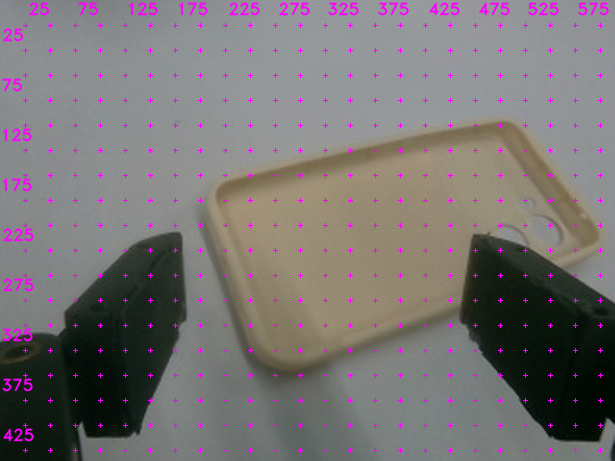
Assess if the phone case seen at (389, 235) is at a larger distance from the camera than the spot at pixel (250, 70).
No
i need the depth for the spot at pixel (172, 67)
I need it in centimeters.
Approximately 20.5 cm
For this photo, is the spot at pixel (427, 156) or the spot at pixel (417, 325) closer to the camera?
The spot at pixel (417, 325)
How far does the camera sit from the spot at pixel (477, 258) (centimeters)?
Approximately 9.4 cm
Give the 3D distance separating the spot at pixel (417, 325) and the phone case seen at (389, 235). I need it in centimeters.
Approximately 4.1 cm
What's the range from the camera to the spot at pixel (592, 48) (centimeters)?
Approximately 29.5 cm
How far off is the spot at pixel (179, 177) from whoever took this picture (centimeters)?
Approximately 17.7 cm
